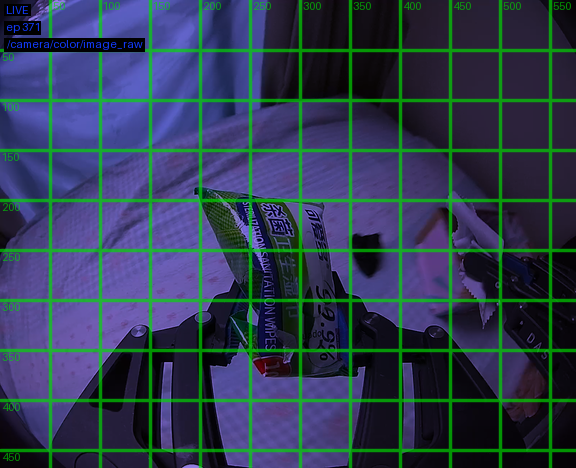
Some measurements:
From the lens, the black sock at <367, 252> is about 0.36 m away.
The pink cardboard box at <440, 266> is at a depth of 0.31 m.
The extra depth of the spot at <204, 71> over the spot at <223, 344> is 0.56 m.
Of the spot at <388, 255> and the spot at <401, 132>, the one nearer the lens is the spot at <388, 255>.
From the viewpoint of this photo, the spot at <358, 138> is 0.60 m away.
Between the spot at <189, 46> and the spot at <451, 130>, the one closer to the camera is the spot at <189, 46>.
